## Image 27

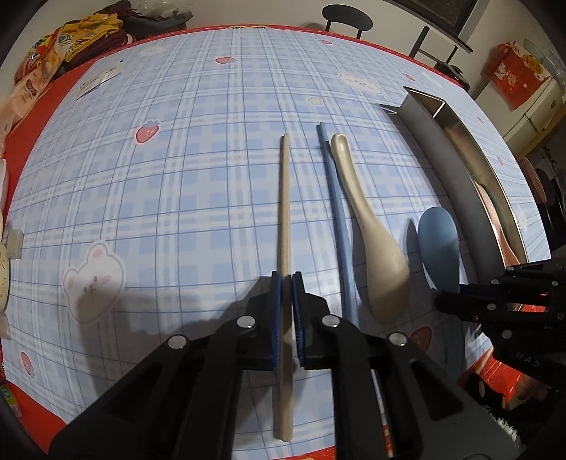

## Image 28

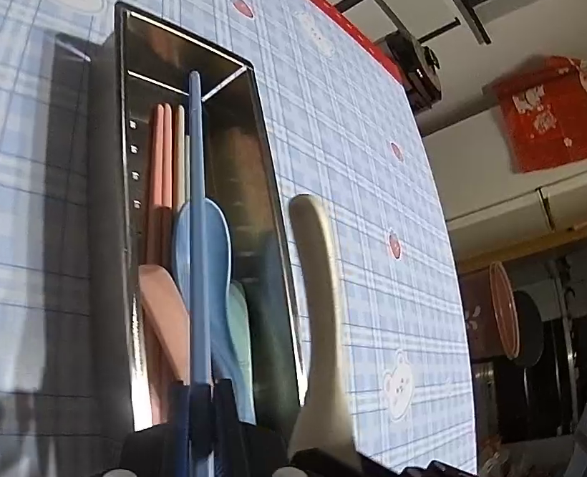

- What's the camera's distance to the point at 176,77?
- The camera is 246 millimeters from the point at 176,77.
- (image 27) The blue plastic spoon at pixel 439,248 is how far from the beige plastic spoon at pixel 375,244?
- 52 millimeters
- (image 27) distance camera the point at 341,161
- The camera is 162 millimeters from the point at 341,161.
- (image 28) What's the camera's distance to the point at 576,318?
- That's 3005 millimeters.
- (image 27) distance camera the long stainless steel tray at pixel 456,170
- Approximately 162 millimeters.
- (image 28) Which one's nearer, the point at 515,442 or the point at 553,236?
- The point at 553,236, I think.
